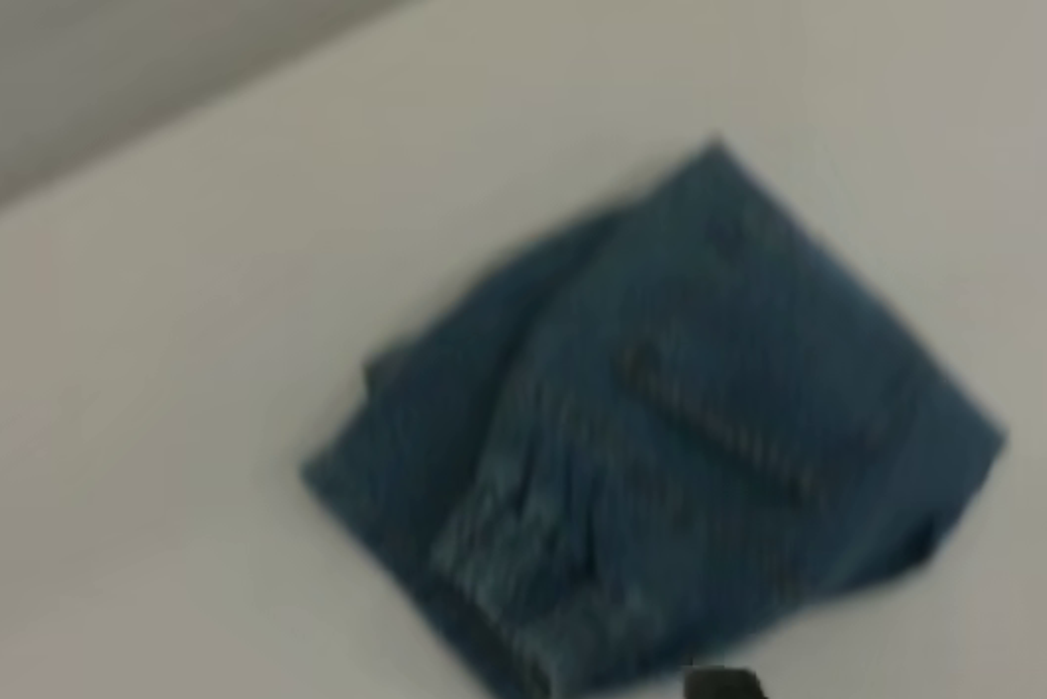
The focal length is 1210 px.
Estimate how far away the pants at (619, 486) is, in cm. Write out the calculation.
True span: about 26.3 cm
Edge pixels: (446, 639), (854, 279)
Apparent span = sqrt((854 - 446)^2 + (639 - 279)^2) = 544 px
Depth = focal length * true span / apparent span = 1210 * 26.3 / 544 = 58.5 cm
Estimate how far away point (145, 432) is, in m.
0.598
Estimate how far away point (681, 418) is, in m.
0.553
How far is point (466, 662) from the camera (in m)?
0.570
